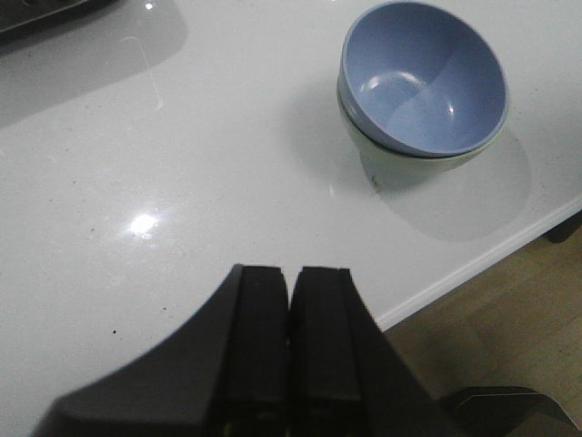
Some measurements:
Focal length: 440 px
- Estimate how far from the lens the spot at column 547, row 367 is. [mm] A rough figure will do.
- ~1008 millimeters
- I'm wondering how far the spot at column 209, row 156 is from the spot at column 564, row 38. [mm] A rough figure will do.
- ~370 millimeters
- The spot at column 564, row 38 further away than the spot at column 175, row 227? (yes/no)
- Yes
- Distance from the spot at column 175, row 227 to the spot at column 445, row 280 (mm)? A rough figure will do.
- ~214 millimeters
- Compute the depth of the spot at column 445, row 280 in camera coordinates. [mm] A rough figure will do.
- ~335 millimeters
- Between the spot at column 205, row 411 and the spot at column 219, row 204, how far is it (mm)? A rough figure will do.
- ~313 millimeters
